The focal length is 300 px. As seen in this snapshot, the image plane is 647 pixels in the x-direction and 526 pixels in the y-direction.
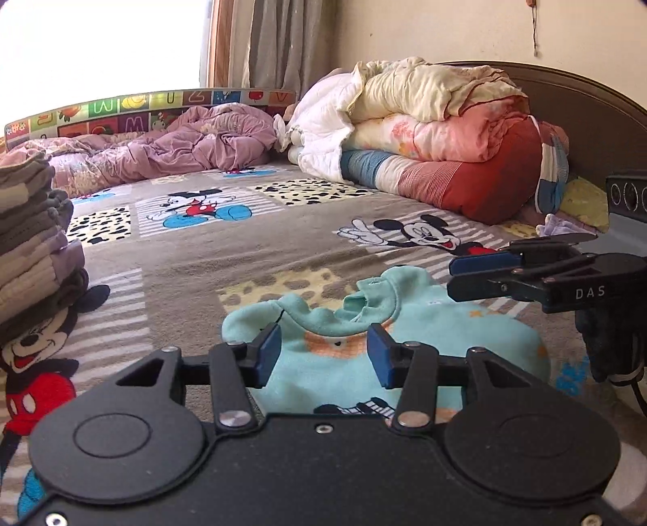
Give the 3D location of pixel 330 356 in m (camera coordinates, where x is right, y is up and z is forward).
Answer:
(0.003, -0.059, 0.182)

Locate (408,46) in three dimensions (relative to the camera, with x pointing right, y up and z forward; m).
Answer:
(0.434, 1.128, 1.250)

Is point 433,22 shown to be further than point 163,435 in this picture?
Yes

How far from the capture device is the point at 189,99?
1280 mm

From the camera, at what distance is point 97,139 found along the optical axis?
1.027 metres

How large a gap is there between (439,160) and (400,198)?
0.143 metres

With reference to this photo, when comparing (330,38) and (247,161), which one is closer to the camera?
(247,161)

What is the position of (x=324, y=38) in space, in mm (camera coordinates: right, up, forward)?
(-5, 1431, 1557)

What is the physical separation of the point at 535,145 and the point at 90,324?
917 millimetres

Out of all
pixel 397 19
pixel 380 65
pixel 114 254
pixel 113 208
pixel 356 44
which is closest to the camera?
pixel 114 254

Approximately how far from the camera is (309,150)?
103.1cm

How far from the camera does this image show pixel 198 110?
4.164 ft

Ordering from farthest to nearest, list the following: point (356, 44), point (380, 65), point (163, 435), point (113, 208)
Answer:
point (356, 44) → point (380, 65) → point (113, 208) → point (163, 435)

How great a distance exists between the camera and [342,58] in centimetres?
163.4

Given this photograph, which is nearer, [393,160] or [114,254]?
[114,254]

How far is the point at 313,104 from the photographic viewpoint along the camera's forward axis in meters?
1.081

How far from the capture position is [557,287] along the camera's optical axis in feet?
0.418

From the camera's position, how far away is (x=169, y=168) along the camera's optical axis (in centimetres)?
106.0

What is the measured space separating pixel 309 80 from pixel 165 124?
882mm

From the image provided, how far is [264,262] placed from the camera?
37.9cm

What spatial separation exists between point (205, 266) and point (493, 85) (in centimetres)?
84.7

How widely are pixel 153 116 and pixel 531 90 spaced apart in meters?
1.702

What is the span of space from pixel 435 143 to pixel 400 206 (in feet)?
0.634
